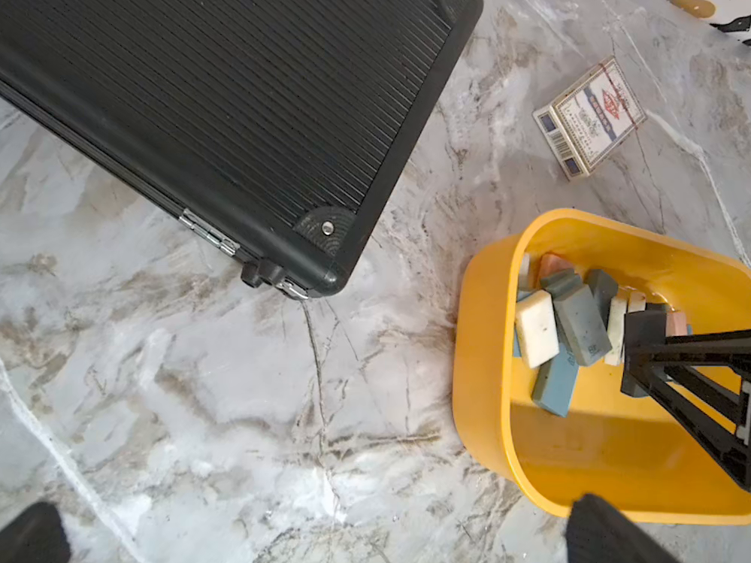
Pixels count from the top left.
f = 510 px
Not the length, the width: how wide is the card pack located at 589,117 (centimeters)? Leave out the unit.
5.9
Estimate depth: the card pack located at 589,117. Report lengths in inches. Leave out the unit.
15.3
